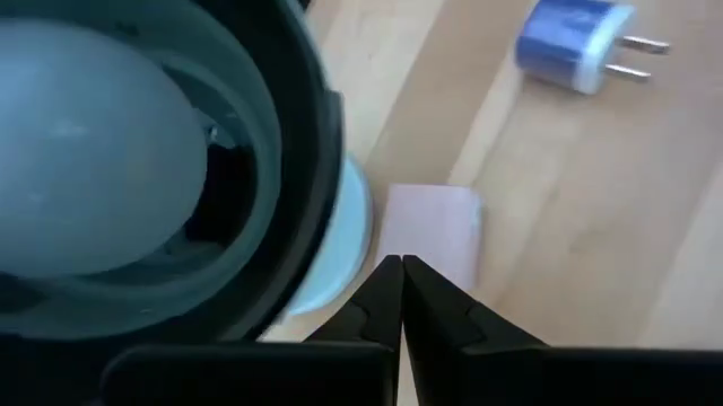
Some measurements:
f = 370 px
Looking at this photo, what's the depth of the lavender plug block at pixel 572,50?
5.7 inches.
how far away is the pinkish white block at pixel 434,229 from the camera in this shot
6.1 inches.
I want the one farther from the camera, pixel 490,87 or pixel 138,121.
Pixel 490,87.
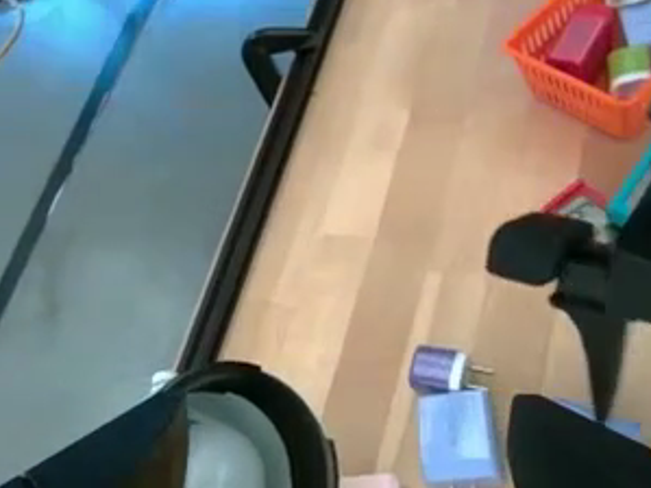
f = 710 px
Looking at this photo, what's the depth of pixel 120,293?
69.2 inches.
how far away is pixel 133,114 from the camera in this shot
83.8 inches.
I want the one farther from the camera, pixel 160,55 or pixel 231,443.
Pixel 160,55.
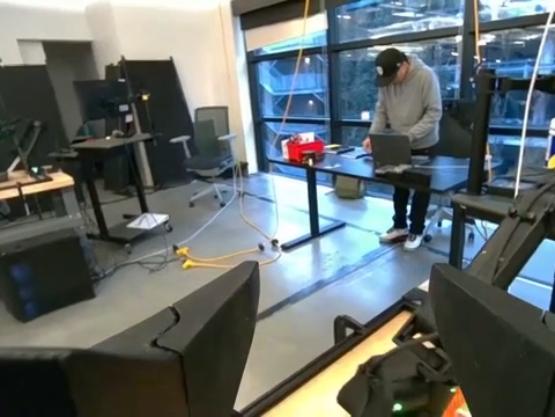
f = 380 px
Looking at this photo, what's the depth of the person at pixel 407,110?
100.8 inches.
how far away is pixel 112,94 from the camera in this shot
129.1 inches.
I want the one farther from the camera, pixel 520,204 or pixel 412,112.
Pixel 412,112.
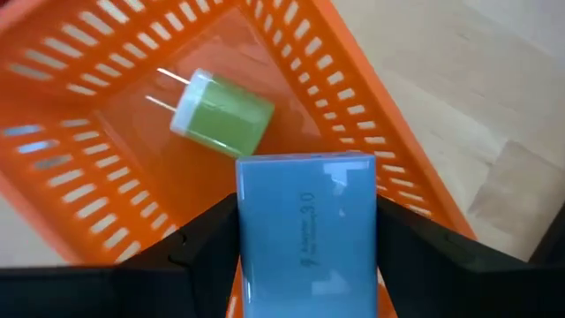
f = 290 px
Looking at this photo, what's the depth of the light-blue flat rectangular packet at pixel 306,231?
3.5 inches.
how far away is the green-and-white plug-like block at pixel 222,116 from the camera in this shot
4.9 inches.
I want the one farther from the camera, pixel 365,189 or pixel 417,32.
Pixel 417,32.
